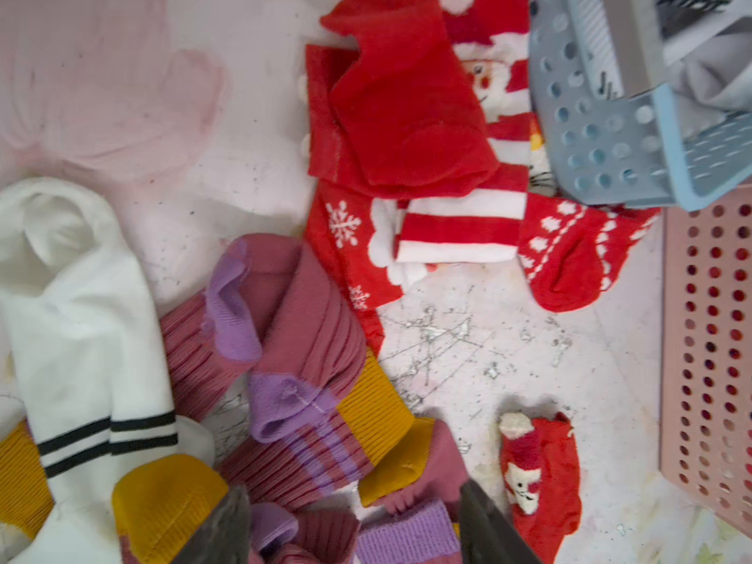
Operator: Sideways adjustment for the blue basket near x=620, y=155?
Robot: Right by 0.153 m.
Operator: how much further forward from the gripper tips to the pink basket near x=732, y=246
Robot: About 0.186 m.
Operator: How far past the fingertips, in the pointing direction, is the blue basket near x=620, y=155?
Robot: About 0.154 m.
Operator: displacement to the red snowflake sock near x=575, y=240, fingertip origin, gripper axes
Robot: Right by 0.158 m, then up by 0.013 m, then forward by 0.181 m.
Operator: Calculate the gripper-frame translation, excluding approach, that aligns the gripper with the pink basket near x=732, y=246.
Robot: Right by 0.279 m, then up by 0.007 m.
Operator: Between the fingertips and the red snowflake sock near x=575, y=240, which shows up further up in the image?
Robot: The red snowflake sock near x=575, y=240.
